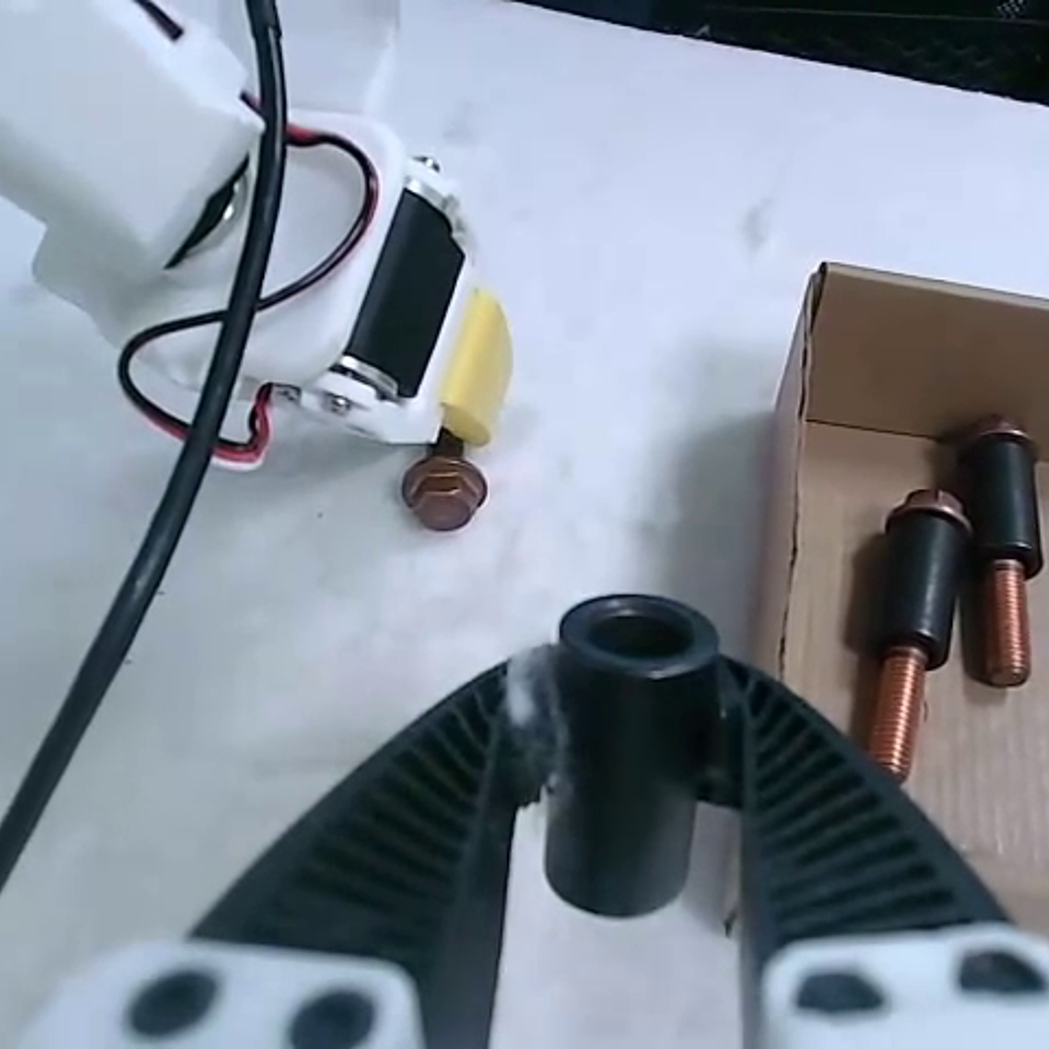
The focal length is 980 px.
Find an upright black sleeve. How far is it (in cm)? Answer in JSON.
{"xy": [639, 733], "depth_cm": 11.5}
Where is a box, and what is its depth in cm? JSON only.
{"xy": [1041, 361], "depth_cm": 24.5}
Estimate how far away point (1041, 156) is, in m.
0.407
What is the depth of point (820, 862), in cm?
9.2
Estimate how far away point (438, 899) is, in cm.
8.8
